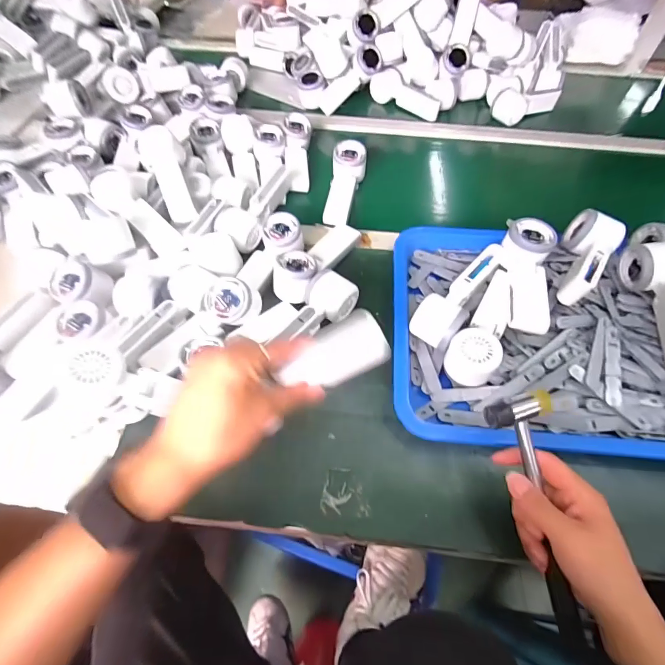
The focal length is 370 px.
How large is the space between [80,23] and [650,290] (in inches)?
48.43

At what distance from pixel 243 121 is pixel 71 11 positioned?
1.850ft

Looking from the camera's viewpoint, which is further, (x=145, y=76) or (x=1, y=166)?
(x=145, y=76)

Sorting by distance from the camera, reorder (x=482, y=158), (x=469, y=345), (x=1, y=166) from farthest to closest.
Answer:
(x=482, y=158) > (x=1, y=166) > (x=469, y=345)

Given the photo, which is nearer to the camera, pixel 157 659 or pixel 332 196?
pixel 157 659

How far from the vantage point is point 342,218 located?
2.020 feet

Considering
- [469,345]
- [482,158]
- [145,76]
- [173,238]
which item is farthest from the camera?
[482,158]

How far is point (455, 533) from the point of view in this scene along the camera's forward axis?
37.8 cm

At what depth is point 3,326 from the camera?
467 mm

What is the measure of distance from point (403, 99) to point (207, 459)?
34.90 inches

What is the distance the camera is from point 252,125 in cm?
68.7

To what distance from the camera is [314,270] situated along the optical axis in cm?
49.7

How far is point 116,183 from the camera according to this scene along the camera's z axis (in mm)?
555

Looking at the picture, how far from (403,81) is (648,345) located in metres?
0.76

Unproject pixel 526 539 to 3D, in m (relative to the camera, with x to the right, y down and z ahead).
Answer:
(0.177, 0.189, 0.337)

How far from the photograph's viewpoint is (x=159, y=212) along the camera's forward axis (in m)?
0.56

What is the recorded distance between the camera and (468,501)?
39.4cm

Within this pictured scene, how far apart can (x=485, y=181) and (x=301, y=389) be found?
158.3cm

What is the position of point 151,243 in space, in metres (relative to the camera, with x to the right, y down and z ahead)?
(-0.261, -0.128, 0.533)

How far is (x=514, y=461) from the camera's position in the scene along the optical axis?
350 mm

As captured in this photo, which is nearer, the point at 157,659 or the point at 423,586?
the point at 157,659

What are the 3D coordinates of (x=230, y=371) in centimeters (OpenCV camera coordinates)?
(-7.5, 2.9, 27.2)

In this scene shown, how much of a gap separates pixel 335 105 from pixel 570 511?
2.825 ft
